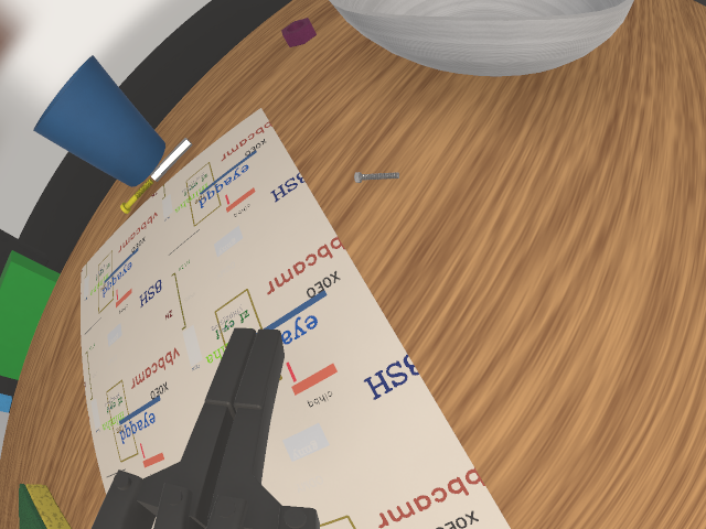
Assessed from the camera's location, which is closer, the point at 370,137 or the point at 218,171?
the point at 370,137

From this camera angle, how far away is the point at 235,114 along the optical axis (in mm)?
218

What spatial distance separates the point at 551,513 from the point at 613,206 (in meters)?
0.12

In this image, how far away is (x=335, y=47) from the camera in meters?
0.21

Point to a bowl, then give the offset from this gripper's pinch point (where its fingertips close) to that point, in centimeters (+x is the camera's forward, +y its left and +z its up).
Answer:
(487,34), offset (-1.7, -8.3, 11.3)

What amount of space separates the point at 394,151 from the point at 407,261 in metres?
0.06

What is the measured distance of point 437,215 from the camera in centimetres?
13.3

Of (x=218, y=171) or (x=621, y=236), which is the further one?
(x=218, y=171)

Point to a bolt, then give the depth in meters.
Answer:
(374, 176), 0.147 meters

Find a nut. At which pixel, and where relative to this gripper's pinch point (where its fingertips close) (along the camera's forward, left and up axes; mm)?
(299, 34), offset (110, 11, 215)

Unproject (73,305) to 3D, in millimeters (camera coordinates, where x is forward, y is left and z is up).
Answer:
(211, 238, -35)

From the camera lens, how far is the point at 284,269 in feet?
0.48

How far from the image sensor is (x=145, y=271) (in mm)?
185

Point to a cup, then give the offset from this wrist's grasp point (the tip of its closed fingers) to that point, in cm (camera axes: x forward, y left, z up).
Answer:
(102, 126), offset (6.3, 14.6, 12.6)

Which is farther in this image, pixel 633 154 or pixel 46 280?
pixel 46 280

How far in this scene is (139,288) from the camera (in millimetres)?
181

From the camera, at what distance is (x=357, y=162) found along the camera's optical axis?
0.519 ft

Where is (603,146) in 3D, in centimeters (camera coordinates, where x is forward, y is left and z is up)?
(11.8, -11.8, 5.6)

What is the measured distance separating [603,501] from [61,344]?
0.36m

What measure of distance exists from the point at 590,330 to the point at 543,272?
0.03m

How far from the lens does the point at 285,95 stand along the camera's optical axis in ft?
0.67
